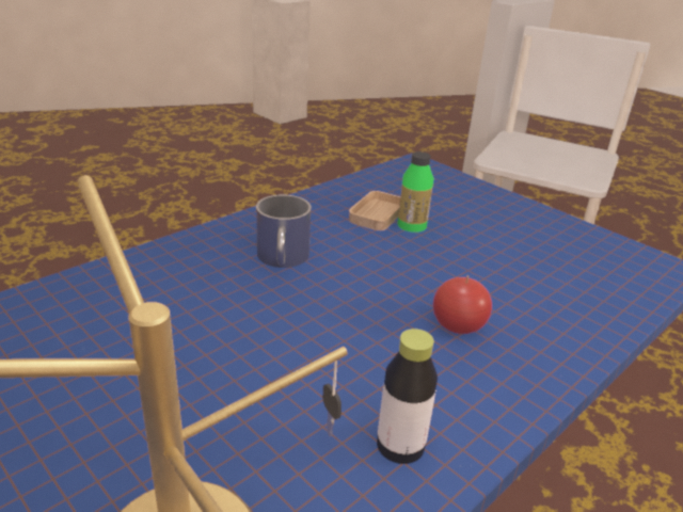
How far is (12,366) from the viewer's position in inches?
13.57

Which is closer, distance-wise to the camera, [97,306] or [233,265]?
[97,306]

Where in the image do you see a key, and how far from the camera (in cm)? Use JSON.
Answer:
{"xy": [331, 405], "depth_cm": 52.2}

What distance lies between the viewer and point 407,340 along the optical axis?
550 mm

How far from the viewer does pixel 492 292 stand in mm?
873

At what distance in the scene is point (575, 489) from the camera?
1510 mm

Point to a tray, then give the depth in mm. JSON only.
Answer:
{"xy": [376, 210], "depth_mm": 1068}

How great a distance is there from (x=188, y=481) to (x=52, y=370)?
10.5 cm

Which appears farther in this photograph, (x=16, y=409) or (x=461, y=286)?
(x=461, y=286)

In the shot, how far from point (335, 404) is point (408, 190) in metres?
0.535

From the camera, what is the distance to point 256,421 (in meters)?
0.638

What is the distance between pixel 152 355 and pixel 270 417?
0.944ft

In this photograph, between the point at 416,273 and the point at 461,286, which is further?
the point at 416,273

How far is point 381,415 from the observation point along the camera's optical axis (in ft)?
1.951

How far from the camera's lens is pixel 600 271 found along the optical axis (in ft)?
3.089

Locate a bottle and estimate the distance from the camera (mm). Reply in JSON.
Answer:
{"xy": [416, 194], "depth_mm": 980}

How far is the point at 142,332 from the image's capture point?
37.2 centimetres

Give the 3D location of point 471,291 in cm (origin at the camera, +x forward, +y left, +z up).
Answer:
(75.3, -16.0, -4.4)

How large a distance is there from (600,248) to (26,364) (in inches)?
35.27

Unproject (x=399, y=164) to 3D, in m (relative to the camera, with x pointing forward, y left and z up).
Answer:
(1.262, -0.120, 0.188)
